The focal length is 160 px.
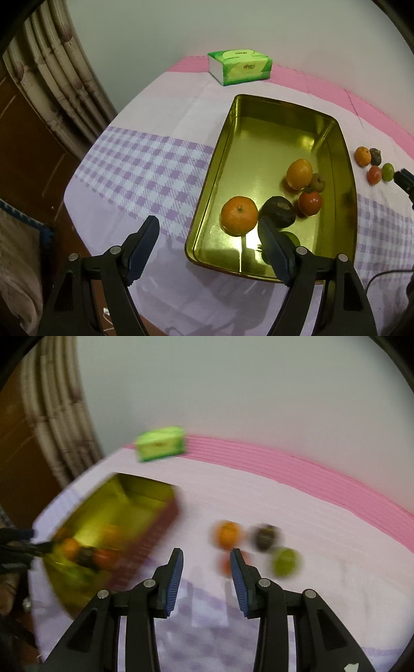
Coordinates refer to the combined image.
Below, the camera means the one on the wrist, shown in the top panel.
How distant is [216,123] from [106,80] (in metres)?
0.880

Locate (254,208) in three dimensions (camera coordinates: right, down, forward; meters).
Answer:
(0.047, 0.034, 0.154)

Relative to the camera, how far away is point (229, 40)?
1.198ft

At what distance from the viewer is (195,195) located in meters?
0.197

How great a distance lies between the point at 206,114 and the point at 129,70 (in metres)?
0.637

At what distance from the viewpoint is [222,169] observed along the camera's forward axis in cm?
20.9

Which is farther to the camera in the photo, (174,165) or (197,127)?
(197,127)

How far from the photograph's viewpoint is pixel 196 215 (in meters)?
0.137

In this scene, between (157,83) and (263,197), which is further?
(157,83)

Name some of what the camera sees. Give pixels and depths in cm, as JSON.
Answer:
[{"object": "small brownish fruit", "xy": [317, 182], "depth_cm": 16.4}, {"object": "red fruit", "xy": [309, 203], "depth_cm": 15.0}, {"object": "dark wrinkled fruit", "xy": [278, 215], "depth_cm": 14.8}, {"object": "yellow-orange fruit", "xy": [300, 173], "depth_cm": 16.1}, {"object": "green tissue pack", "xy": [239, 67], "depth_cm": 28.3}, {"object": "gold tray", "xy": [258, 124], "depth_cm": 24.5}]

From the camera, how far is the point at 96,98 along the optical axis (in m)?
0.734

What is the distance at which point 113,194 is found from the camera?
212 millimetres

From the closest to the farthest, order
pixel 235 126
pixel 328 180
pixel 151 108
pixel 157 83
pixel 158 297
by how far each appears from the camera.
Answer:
pixel 158 297, pixel 328 180, pixel 235 126, pixel 151 108, pixel 157 83

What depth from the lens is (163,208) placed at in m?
0.193

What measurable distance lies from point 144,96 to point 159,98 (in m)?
0.051

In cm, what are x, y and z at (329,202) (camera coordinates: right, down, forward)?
(16.6, 3.7, 16.9)

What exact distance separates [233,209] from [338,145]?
18.6 centimetres

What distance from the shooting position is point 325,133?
0.212 metres
